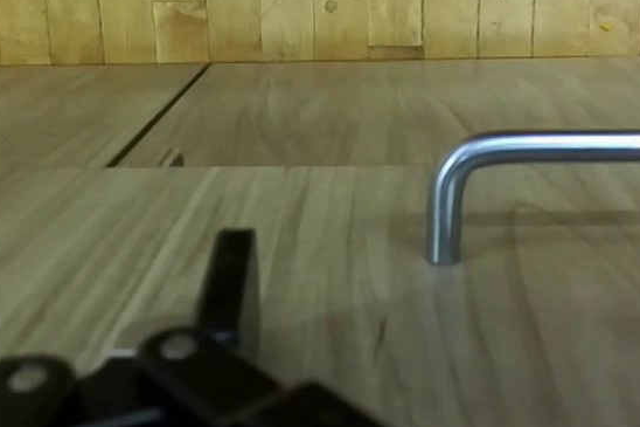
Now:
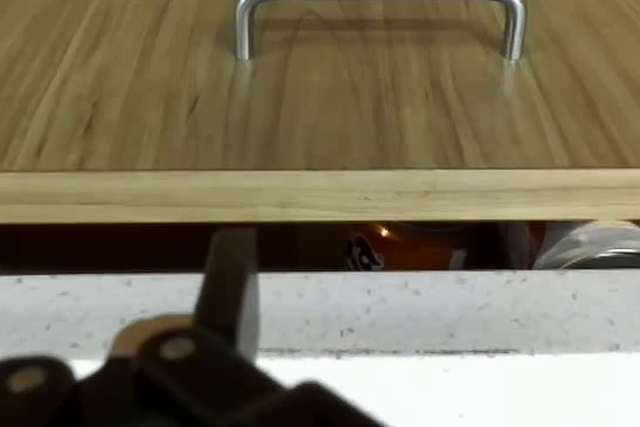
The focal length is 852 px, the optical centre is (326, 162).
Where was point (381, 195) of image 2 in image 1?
out of view
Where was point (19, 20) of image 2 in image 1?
[88, 214]
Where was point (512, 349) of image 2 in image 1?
out of view
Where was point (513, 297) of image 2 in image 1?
out of view
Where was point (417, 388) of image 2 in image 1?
out of view
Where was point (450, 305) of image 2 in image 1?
out of view
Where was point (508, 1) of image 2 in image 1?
out of view
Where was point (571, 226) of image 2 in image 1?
out of view
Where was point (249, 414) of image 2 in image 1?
on the gripper
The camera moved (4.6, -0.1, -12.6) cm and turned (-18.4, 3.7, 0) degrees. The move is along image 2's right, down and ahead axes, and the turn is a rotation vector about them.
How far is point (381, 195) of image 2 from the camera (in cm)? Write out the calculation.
Match in image 1: out of view, so can't triangulate
Depth by eye ~ 26.6 cm
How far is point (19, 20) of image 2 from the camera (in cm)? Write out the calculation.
Match in image 1: (88, 214)
Lens distortion: small
Corrected for the turn = (88, 214) rotated by (18.4, -3.7, 0) degrees = (18, -67)
Parallax in y = -67 - 20 = -87 px
Pixels from centre = -67 - 162 = -229 px
Depth = (focal length * move down - pixels from centre * move ahead) / parallax = (852 * (-0.1) - (-229) * (-12.6)) / (-87) = (-85.2 - 2885.4) / (-87) = -2970.6 / (-87) = 34.1 cm
